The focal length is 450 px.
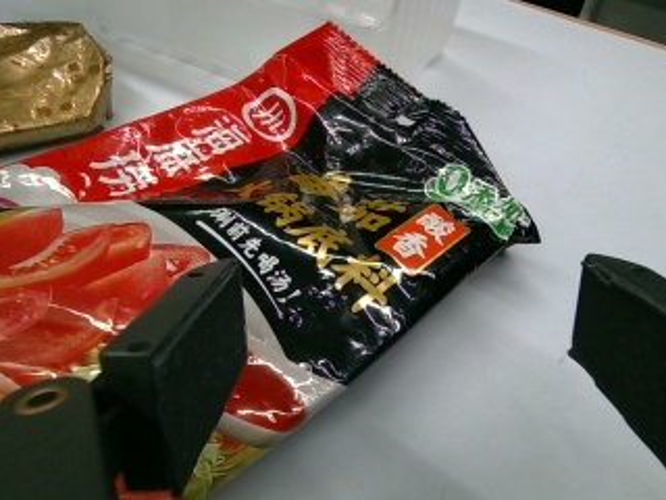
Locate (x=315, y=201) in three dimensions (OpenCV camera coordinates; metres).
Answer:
(-0.006, -0.017, 0.160)

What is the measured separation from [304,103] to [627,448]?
17.5cm

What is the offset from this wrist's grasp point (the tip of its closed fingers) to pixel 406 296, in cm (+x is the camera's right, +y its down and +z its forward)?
(0.4, 0.7, 2.2)

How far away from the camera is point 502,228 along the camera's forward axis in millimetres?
154

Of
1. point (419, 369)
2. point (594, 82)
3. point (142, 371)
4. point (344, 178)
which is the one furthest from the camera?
point (594, 82)

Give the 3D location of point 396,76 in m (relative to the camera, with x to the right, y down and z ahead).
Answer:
(0.030, -0.080, 0.206)

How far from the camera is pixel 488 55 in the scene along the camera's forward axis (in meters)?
0.319

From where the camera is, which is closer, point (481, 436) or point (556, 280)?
point (481, 436)

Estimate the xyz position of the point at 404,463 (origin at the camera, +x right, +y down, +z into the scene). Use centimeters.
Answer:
(2.1, 6.2, 13.1)

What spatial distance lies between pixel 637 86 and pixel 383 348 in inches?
11.80

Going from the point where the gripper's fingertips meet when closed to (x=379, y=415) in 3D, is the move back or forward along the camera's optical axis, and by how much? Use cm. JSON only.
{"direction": "forward", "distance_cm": 2.9}

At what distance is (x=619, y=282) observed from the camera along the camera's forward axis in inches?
3.07

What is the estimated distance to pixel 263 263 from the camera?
0.136 m

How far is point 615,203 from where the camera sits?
21.3 cm

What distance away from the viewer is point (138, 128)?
0.599 feet

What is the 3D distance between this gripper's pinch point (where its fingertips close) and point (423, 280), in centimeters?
2.7

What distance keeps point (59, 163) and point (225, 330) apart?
4.69 inches

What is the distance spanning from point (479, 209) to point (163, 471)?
0.421 ft

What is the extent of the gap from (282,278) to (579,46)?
0.337 meters

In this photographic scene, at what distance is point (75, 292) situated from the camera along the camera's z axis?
126 millimetres

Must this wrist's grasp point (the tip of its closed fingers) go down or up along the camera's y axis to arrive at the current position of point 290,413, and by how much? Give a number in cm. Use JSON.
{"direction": "down", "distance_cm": 3.4}

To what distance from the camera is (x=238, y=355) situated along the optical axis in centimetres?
9.1

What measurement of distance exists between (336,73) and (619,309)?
161 millimetres

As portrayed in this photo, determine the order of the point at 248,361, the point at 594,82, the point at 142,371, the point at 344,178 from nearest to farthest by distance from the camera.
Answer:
the point at 142,371, the point at 248,361, the point at 344,178, the point at 594,82

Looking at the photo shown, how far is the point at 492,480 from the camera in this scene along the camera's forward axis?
0.127m

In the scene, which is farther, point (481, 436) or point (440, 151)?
point (440, 151)

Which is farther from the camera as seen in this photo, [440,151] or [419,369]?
[440,151]
